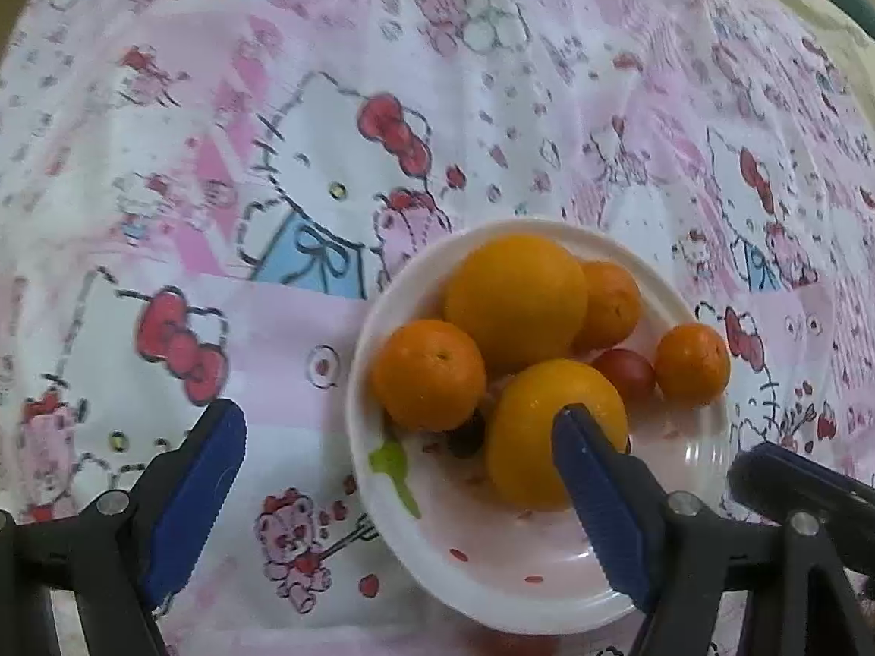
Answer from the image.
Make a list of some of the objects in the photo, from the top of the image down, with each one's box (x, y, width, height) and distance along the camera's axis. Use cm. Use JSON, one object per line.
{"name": "white plate", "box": [345, 219, 384, 415], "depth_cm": 16.9}
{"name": "orange fruit", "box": [444, 233, 143, 140], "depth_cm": 17.5}
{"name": "orange fruit", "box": [575, 260, 67, 92], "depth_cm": 20.5}
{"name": "orange fruit", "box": [370, 319, 116, 113], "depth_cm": 16.2}
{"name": "orange fruit", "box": [654, 323, 77, 84], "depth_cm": 18.5}
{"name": "orange fruit", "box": [592, 348, 64, 57], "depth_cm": 20.0}
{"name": "orange fruit", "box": [485, 359, 143, 151], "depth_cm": 15.8}

